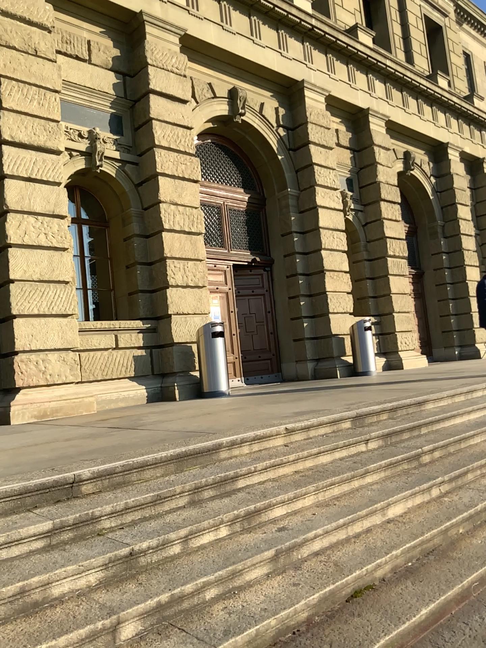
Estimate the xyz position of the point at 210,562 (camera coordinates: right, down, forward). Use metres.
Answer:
(-0.16, 1.22, 2.68)

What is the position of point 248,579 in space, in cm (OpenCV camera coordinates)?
(3, 128, 262)

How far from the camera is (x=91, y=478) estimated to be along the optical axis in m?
3.17

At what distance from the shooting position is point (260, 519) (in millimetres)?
3119

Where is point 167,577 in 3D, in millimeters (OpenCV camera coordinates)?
(-352, 1224, 2521)

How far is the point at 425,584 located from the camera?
109 inches

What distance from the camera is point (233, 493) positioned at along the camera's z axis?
3.35m

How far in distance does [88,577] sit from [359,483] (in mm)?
2038

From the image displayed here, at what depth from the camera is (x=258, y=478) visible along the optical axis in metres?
3.59

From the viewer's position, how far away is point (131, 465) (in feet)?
11.3

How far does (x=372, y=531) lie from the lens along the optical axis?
10.6 feet

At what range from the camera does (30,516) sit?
2736mm

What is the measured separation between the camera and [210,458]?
12.3ft

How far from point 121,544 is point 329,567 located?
3.57 feet
